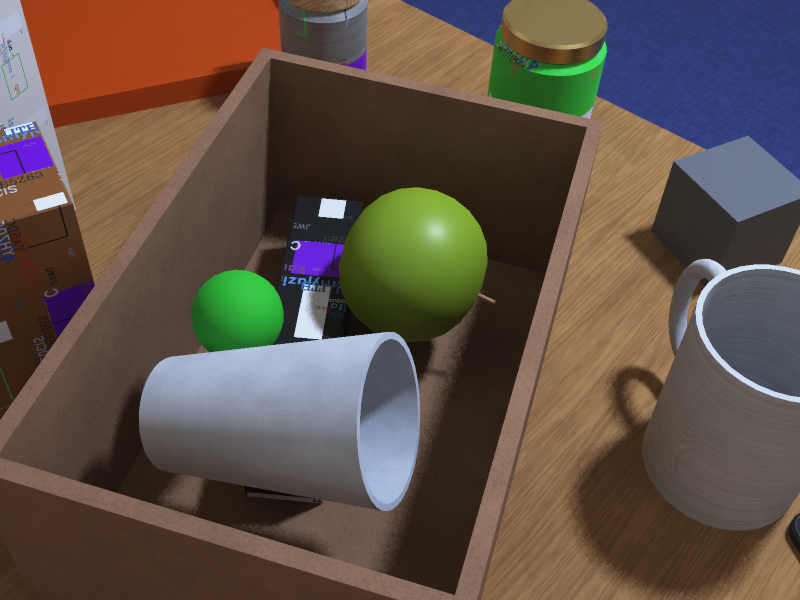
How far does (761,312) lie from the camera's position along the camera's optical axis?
509 millimetres

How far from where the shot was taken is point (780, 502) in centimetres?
50.0

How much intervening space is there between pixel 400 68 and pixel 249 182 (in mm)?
234

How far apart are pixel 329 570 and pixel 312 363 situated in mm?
84

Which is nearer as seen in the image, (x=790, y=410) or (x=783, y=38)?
(x=790, y=410)

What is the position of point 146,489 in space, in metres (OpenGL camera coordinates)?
(-0.130, -0.097, -0.511)

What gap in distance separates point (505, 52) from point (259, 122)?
180mm

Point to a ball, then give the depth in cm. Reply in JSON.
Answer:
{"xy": [236, 312], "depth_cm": 44.5}

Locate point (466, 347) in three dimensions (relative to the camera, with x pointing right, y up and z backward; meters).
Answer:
(0.039, -0.028, -0.584)

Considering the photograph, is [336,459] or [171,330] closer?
[336,459]

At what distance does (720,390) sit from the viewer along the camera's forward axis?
0.451 m

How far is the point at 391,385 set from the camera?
0.449 meters

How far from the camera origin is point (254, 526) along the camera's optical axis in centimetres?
50.0

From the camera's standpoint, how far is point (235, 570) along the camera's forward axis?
14.81 inches

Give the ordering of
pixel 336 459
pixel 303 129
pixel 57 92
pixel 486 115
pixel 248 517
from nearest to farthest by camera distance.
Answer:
pixel 336 459 < pixel 248 517 < pixel 486 115 < pixel 303 129 < pixel 57 92

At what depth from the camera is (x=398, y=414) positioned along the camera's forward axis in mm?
450

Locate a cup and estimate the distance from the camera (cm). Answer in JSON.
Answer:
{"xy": [290, 418], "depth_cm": 39.5}

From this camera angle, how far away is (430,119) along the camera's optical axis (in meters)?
0.568

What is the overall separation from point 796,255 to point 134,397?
0.430 meters
